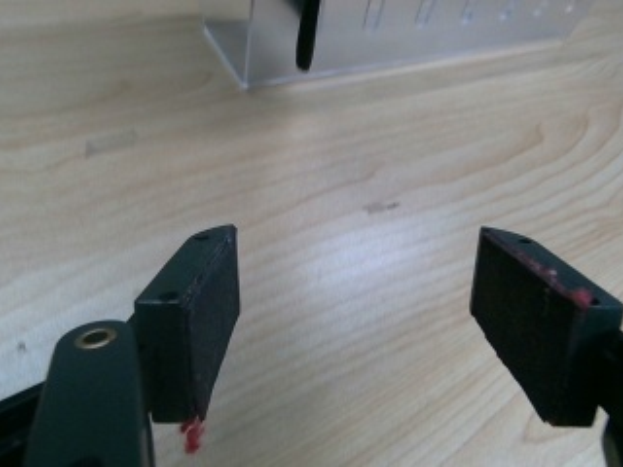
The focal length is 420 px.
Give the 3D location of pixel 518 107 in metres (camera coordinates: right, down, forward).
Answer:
(0.138, -0.084, 0.276)

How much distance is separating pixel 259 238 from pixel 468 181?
0.392 ft

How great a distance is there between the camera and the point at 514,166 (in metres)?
0.24

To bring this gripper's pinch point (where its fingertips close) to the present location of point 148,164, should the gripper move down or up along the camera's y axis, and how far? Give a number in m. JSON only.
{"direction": "up", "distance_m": 0.037}

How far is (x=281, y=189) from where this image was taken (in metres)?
0.19

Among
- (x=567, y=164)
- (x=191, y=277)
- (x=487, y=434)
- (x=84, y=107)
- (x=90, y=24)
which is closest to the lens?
(x=191, y=277)

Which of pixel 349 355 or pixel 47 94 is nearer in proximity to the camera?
pixel 349 355

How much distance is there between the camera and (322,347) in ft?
0.51

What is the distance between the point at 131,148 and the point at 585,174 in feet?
0.83

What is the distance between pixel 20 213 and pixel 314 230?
114 millimetres

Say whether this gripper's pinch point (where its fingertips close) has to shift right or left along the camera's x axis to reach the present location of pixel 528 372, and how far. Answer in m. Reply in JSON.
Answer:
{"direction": "right", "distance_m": 0.031}

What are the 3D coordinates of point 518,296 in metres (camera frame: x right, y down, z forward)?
(0.041, 0.013, 0.083)

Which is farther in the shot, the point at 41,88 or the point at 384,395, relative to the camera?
the point at 41,88

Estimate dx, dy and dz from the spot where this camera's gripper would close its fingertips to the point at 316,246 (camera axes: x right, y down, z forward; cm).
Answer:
(-0.9, -0.1, 6.8)

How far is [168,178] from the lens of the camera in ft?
0.60

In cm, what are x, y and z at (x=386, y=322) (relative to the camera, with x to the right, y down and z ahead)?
(3.0, 3.5, 16.6)

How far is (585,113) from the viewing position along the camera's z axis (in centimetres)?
29.0

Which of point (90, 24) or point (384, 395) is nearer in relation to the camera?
point (384, 395)

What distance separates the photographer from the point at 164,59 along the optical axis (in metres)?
0.23

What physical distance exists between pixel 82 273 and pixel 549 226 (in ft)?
0.72

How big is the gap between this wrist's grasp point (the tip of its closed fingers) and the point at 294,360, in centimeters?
5.7

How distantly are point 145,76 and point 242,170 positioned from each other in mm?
77

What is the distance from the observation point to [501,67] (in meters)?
0.30

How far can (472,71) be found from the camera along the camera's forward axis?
0.29 m

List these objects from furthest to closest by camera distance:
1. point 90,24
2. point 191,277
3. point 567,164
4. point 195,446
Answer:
point 567,164 > point 90,24 > point 195,446 > point 191,277

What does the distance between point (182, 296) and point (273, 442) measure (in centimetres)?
8.6

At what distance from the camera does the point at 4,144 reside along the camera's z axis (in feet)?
0.57
